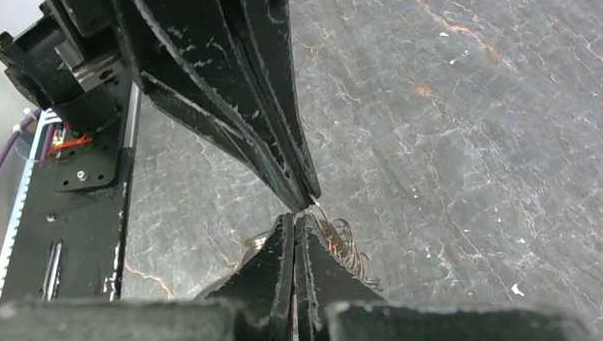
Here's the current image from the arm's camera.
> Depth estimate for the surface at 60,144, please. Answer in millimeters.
502
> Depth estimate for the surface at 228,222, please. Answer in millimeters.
430
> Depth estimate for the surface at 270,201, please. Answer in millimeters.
437
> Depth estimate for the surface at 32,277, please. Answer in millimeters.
420
